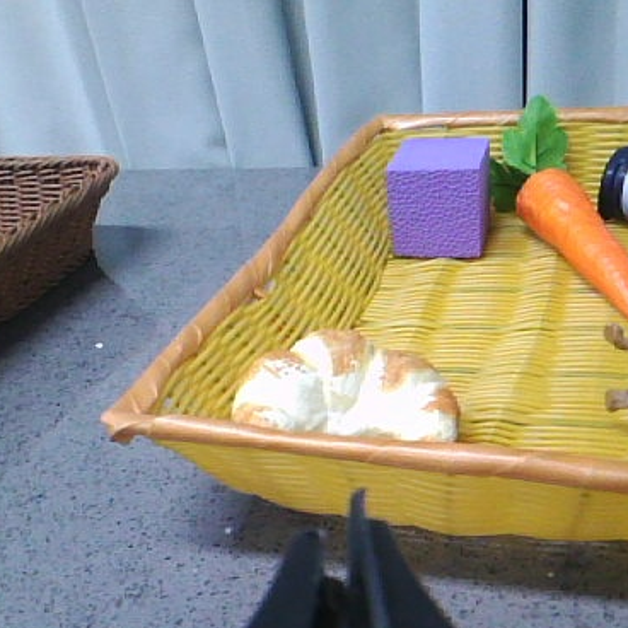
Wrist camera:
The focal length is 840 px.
### The purple block @ 437,176 is the target. Does the basket @ 543,465 need to go farther from the camera or closer to it to reach it? Answer with one word.
farther

### With the gripper fingers opening to 3.4 cm, is the purple block @ 437,176 narrow enough to fit between them? True or false?
false

### The purple block @ 437,176 doesn't move. Which direction in the frame, up or down, does the basket @ 543,465 have to travel to reach it?
up

